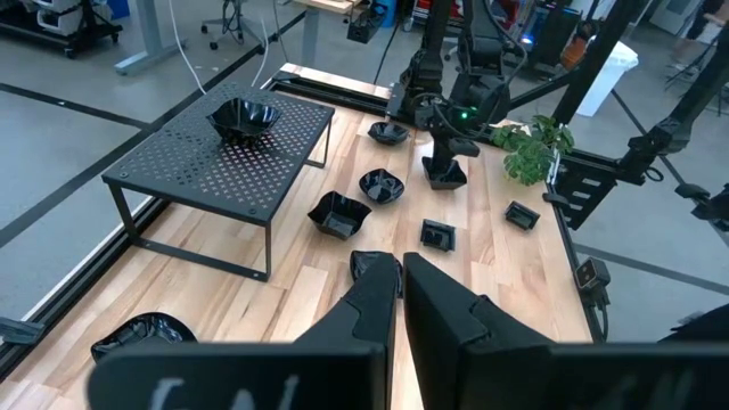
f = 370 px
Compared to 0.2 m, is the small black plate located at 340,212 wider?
No
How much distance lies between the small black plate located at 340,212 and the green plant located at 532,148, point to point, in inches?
18.3 in
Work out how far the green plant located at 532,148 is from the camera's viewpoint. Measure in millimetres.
809 mm
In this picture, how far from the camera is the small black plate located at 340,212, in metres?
0.640 m
